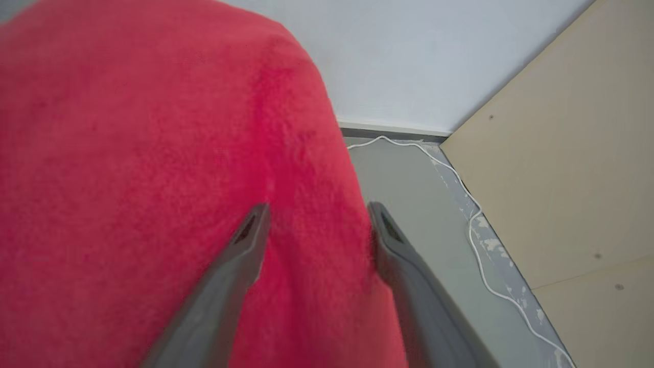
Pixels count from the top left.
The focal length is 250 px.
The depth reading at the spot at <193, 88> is 14 centimeters.
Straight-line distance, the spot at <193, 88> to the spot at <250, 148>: 5 centimeters.
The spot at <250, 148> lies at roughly 14 centimeters from the camera.
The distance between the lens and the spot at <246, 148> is 14 centimeters.
